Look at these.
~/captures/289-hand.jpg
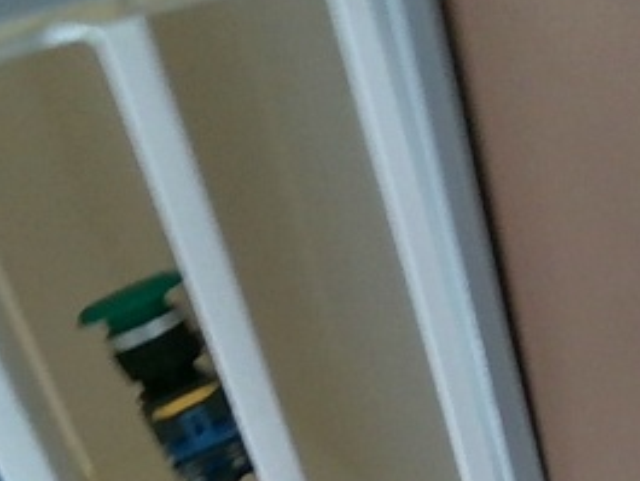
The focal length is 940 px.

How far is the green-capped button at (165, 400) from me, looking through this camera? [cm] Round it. It's roughly 33 cm from the lens.
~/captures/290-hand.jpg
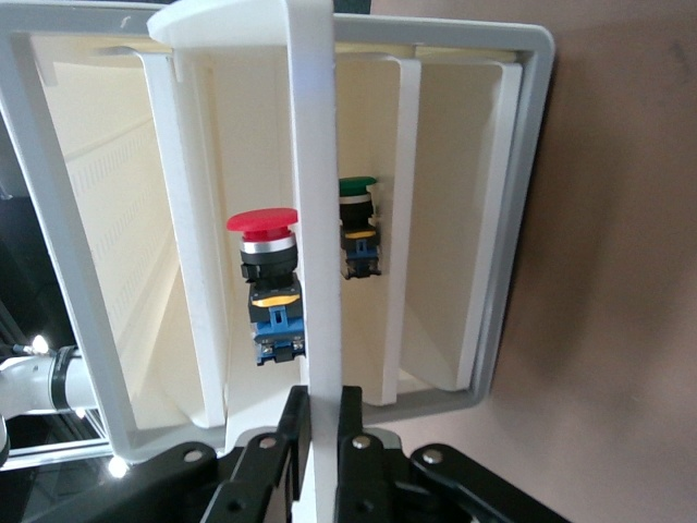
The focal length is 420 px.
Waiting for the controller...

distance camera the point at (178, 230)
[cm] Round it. I'd estimate 24 cm.
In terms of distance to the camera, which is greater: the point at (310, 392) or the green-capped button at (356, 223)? The farther one is the green-capped button at (356, 223).
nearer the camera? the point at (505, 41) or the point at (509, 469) Going with the point at (505, 41).
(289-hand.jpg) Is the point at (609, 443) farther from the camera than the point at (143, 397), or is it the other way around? Looks like the point at (143, 397).
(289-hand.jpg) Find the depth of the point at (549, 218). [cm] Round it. Depth: 27 cm.
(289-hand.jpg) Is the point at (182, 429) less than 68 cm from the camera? yes
